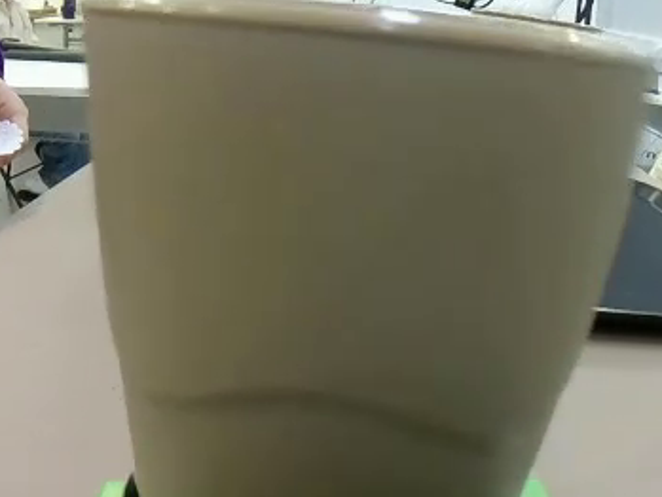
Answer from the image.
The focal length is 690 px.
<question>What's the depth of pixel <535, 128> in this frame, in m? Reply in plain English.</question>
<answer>Pixel <535, 128> appears at a camera distance of 0.063 meters.</answer>
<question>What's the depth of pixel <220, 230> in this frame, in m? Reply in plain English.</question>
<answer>Pixel <220, 230> appears at a camera distance of 0.066 meters.</answer>
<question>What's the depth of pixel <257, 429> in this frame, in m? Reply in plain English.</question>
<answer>Pixel <257, 429> appears at a camera distance of 0.076 meters.</answer>
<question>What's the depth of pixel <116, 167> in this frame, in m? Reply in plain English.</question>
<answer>Pixel <116, 167> appears at a camera distance of 0.070 meters.</answer>
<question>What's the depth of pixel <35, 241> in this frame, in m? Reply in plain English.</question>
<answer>Pixel <35, 241> appears at a camera distance of 0.408 meters.</answer>
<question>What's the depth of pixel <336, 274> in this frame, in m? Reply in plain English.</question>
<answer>Pixel <336, 274> appears at a camera distance of 0.067 meters.</answer>
